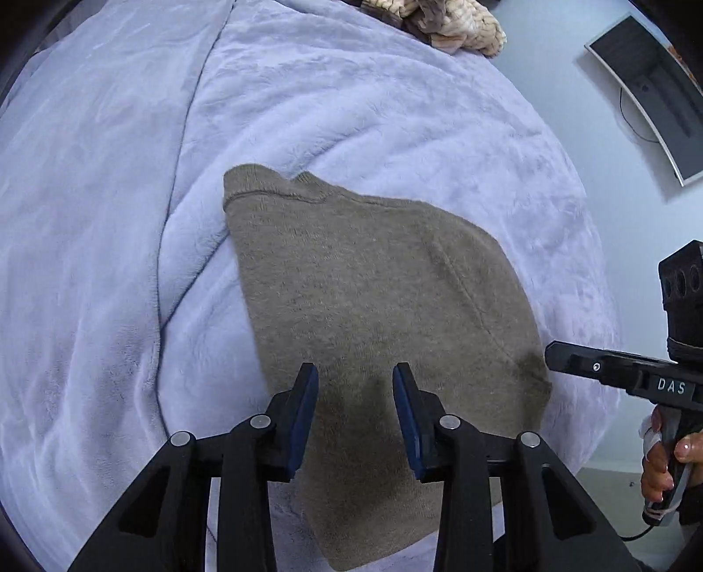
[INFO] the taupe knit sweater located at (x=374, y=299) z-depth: 0.18 m
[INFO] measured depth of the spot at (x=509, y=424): 0.19 m
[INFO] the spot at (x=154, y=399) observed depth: 0.15 m
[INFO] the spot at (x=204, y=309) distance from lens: 0.18 m
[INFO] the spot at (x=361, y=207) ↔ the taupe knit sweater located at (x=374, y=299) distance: 0.08 m
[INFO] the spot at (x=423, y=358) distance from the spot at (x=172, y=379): 0.18 m
